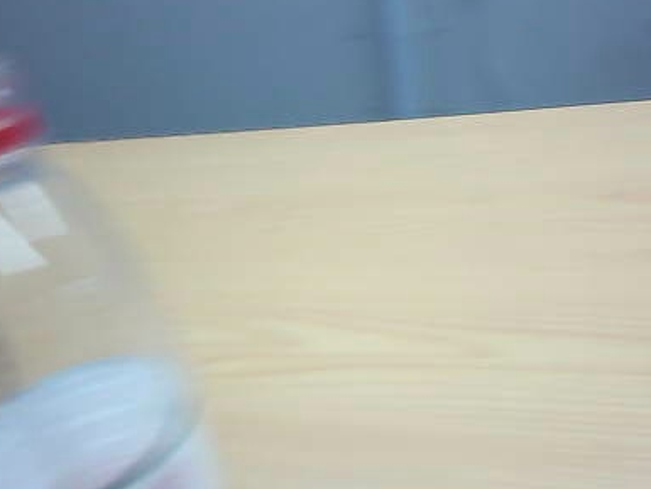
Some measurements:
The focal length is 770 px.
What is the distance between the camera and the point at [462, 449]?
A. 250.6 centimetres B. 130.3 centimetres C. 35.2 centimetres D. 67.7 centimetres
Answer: C
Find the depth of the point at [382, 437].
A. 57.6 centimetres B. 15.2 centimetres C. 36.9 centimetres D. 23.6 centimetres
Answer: C
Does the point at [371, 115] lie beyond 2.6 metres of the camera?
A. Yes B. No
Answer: B
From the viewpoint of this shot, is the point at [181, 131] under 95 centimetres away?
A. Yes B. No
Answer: B
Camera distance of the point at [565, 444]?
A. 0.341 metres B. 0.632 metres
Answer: A
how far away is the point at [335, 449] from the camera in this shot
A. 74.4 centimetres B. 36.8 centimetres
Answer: B
